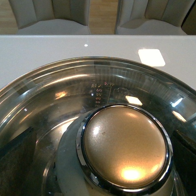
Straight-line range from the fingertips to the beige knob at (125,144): 3cm.
